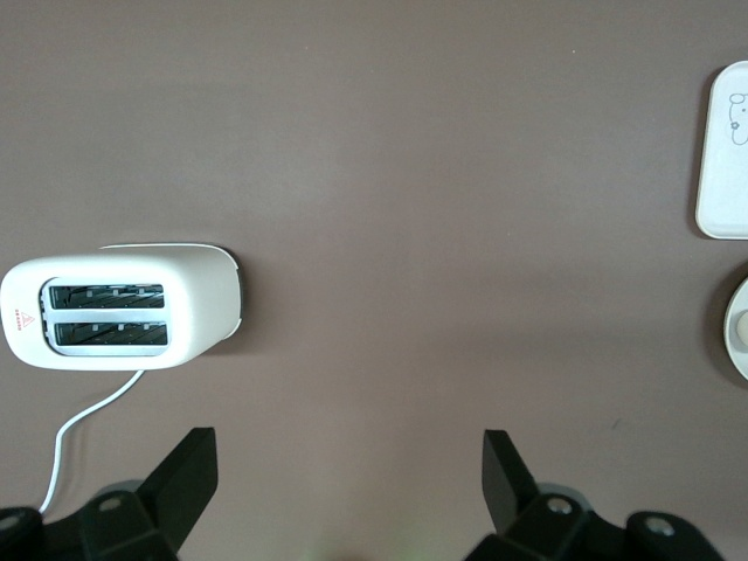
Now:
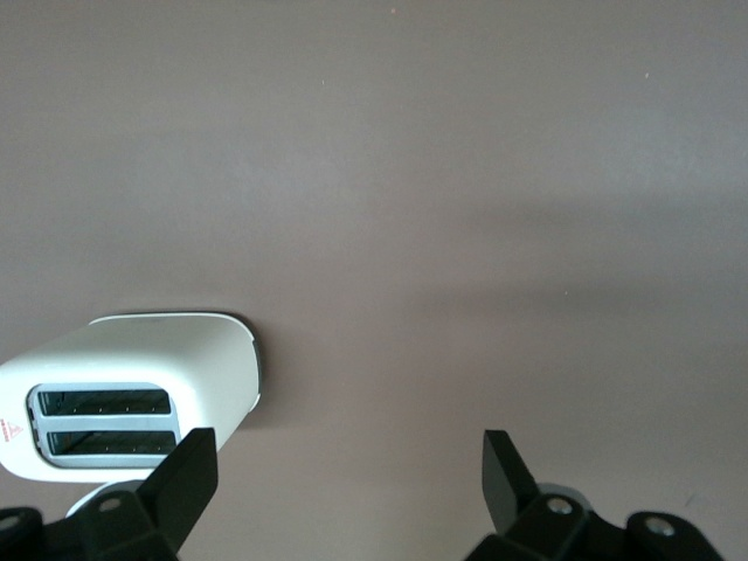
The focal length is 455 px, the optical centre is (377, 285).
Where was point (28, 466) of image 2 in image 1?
[35, 354]
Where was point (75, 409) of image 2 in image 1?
[80, 305]
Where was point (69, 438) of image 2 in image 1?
[73, 333]
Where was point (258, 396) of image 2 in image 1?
[240, 321]
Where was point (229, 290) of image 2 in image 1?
[219, 226]
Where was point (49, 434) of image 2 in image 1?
[56, 325]
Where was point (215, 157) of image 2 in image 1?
[213, 108]
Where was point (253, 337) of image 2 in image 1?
[237, 266]
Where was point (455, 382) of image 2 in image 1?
[414, 314]
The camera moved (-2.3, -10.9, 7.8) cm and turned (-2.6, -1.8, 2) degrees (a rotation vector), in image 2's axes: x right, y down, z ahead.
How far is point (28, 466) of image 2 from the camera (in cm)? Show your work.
Same point in image 1: (35, 354)
Lens distortion: small
With the camera's turn undone = (35, 354) rotated by (2.6, 1.8, -2) degrees = (61, 343)
Disparity in y = 343 - 466 = -123 px
Pixels from centre = 343 - 285 = 58 px
Depth = (focal length * move down - pixels from centre * move ahead) / disparity = (455 * (-10.9) - 58 * 7.8) / (-123) = (-4959.5 - 452.4) / (-123) = -5411.9 / (-123) = 44.0 cm
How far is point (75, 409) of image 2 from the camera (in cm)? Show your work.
Same point in image 1: (80, 305)
Lens distortion: small
With the camera's turn undone = (80, 305) rotated by (2.6, 1.8, -2) degrees = (101, 294)
Disparity in y = 294 - 409 = -115 px
Pixels from centre = 294 - 285 = 9 px
Depth = (focal length * move down - pixels from centre * move ahead) / disparity = (455 * (-10.9) - 9 * 7.8) / (-115) = (-4959.5 - 70.2) / (-115) = -5029.7 / (-115) = 43.7 cm
